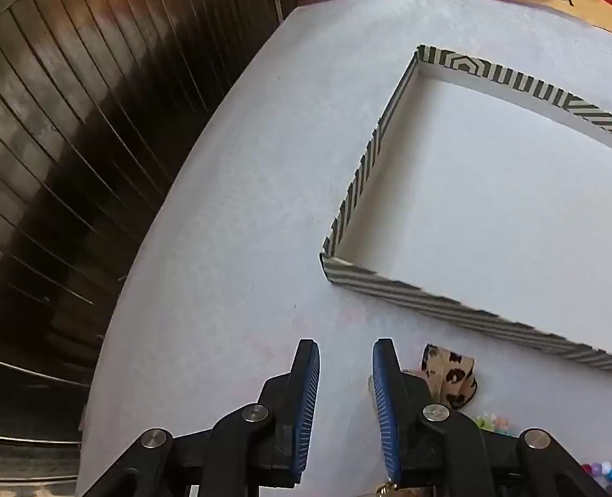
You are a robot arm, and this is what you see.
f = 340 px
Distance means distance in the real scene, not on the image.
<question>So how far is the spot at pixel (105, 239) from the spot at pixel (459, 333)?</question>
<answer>0.336 m</answer>
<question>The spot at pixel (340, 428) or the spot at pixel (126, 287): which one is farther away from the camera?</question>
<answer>The spot at pixel (126, 287)</answer>
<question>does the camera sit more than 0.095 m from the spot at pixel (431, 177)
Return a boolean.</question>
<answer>True</answer>
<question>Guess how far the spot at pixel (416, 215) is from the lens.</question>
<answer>0.206 m</answer>
